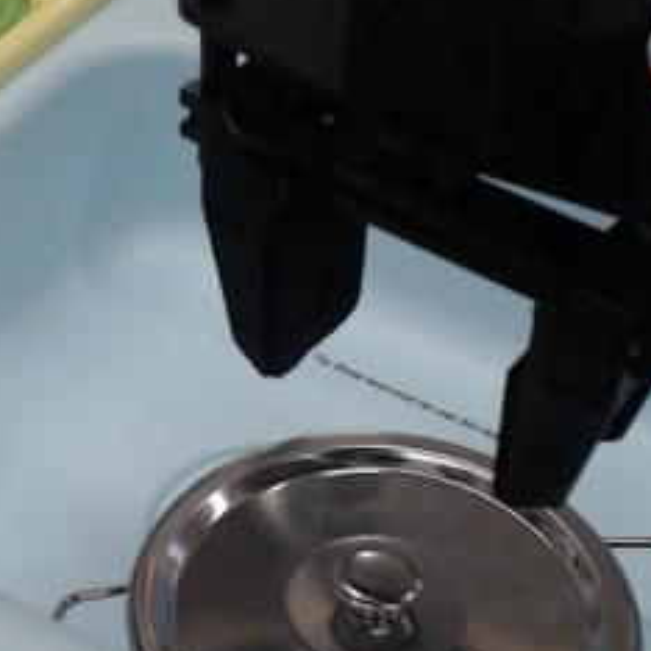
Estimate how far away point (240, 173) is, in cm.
27.3
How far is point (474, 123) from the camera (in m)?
0.238
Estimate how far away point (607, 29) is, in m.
0.247
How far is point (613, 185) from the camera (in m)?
0.236
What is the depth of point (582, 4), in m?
0.235
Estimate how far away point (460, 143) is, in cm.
24.2
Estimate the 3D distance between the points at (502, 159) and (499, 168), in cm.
0.1
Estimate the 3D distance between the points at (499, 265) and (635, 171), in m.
0.030
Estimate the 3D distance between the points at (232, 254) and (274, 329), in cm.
1.7
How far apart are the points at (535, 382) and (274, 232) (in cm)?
5.1
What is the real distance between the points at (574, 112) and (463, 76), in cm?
2.3
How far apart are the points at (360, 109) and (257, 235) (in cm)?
3.6
